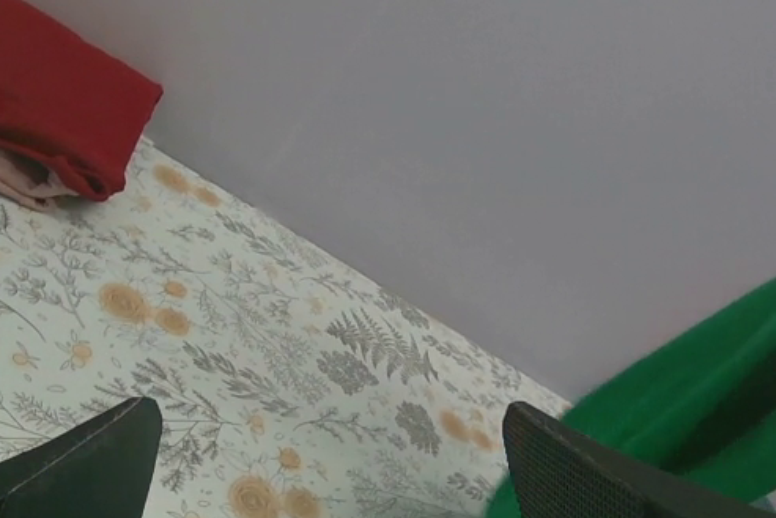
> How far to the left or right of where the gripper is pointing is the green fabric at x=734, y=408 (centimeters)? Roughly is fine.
Right 18 cm
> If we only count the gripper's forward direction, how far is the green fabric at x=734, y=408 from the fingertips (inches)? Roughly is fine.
Approximately 3 in
